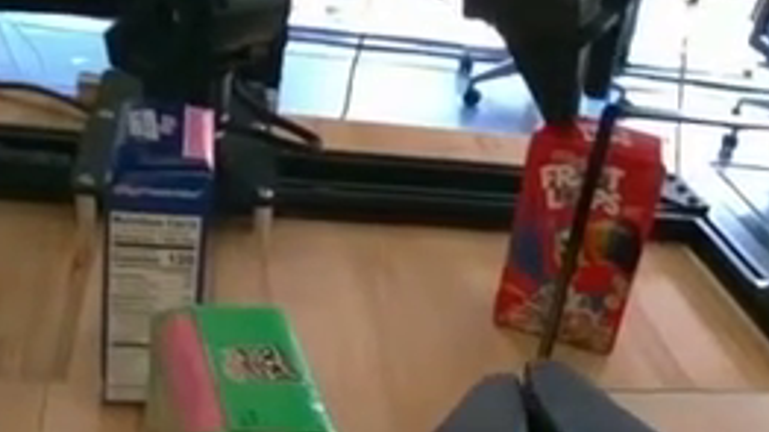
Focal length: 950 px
the blue box at (x=162, y=168) len: 13.4 centimeters
width (the blue box at (x=162, y=168)): 4.0 centimeters
